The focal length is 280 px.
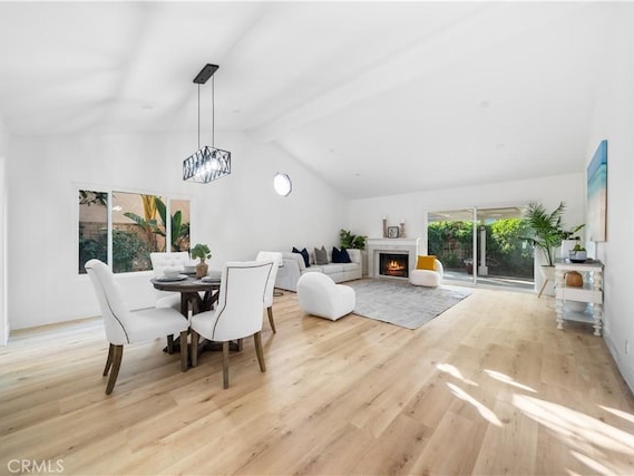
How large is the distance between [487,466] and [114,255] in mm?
5060

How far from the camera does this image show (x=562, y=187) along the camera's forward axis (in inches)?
218

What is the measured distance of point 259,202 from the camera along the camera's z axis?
20.8 ft

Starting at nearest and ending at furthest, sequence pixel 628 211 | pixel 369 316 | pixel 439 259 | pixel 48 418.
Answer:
pixel 48 418 → pixel 628 211 → pixel 369 316 → pixel 439 259

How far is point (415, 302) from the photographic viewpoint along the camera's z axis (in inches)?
190

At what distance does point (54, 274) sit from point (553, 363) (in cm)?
591

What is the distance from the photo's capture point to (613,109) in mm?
2793

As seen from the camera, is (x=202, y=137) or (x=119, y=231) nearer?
(x=119, y=231)

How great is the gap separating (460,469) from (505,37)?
3.62m

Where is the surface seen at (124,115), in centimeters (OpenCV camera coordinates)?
(-243, -154, 350)

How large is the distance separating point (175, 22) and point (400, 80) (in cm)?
260

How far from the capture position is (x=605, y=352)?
2.80 metres

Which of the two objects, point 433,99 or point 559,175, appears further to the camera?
point 559,175

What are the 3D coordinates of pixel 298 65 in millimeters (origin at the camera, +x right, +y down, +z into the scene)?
(-215, -1926, 3101)

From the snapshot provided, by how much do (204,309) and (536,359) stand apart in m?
3.36

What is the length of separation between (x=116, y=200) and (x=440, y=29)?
490 centimetres

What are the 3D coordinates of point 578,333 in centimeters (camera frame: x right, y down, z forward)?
(313, 115, 333)

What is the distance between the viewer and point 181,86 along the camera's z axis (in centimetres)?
304

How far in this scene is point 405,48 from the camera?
10.1ft

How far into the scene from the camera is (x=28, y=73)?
207 cm

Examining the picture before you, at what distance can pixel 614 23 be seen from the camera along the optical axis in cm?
268

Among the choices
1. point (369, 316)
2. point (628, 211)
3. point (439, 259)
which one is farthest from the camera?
point (439, 259)

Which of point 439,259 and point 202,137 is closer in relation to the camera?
point 202,137
